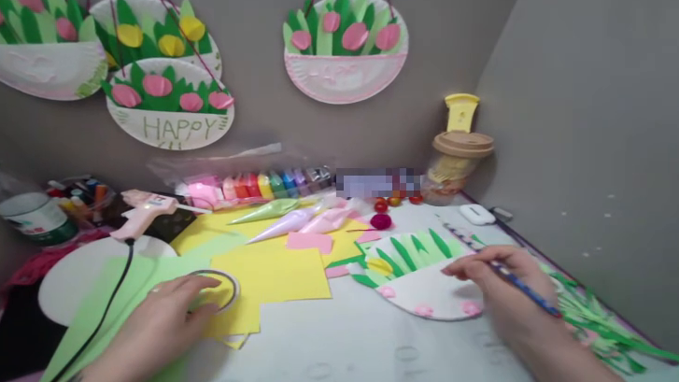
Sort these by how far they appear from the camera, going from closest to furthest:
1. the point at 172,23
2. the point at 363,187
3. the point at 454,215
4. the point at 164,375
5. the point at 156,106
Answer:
the point at 164,375 → the point at 172,23 → the point at 156,106 → the point at 454,215 → the point at 363,187

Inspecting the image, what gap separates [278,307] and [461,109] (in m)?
0.522

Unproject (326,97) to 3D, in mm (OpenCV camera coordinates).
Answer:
(-22, -197, 474)

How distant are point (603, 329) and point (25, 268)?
75.5 centimetres

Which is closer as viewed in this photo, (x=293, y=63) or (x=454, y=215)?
(x=293, y=63)

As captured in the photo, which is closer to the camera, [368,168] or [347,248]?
[347,248]

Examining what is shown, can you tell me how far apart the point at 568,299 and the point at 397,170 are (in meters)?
0.370

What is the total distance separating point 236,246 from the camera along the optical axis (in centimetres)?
45.6

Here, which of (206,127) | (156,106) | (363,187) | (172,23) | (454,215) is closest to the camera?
(172,23)

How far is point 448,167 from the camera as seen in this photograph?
54.2cm

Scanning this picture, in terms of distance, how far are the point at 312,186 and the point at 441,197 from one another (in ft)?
0.816

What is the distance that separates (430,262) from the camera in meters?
0.458

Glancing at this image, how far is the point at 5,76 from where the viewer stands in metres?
0.322

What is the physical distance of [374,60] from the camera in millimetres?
439

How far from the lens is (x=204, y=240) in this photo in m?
0.463

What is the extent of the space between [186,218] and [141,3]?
1.285ft

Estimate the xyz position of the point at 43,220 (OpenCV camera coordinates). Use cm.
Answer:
(-41.9, 5.6, 35.8)

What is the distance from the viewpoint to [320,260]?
0.447m

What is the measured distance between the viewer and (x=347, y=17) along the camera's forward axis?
1.277 feet

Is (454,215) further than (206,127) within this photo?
Yes

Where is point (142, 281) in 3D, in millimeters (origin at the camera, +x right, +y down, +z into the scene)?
(-276, 169, 372)

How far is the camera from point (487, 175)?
1.882ft

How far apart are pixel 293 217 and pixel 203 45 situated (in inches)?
14.04
